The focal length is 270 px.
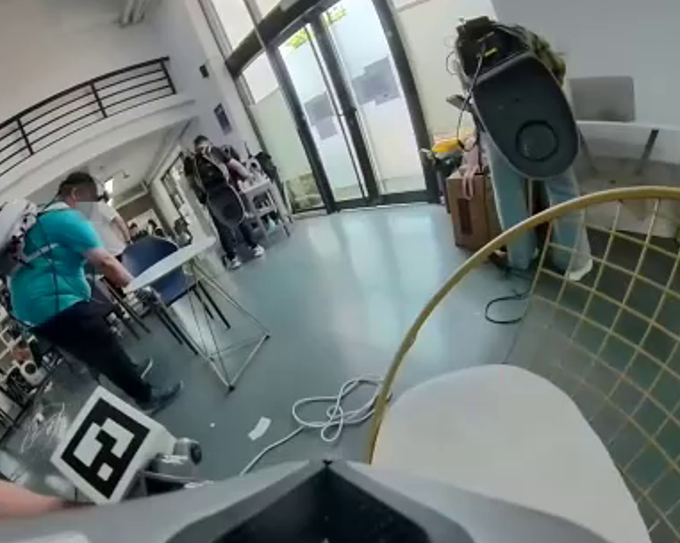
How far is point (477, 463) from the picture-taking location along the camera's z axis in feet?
0.804

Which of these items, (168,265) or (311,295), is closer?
(168,265)

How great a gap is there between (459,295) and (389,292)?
39.2 cm

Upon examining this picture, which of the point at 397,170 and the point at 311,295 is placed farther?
the point at 397,170

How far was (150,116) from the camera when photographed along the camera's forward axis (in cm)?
381.6

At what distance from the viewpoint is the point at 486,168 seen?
1505mm

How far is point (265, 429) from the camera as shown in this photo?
2.965 feet

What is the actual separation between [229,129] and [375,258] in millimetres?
3390

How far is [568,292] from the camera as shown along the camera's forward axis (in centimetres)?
109.9

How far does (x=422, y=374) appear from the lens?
95.3 cm

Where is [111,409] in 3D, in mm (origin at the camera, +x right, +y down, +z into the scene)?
(-146, 80, 124)

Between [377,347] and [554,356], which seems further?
[377,347]

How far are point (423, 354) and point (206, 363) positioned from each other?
49.10 inches

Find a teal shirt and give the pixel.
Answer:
[61, 261]

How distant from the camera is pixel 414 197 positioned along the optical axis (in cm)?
298.2

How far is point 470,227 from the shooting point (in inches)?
66.41

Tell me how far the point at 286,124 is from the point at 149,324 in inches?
120.66

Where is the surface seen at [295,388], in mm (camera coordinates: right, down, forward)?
(-191, 494, 1069)
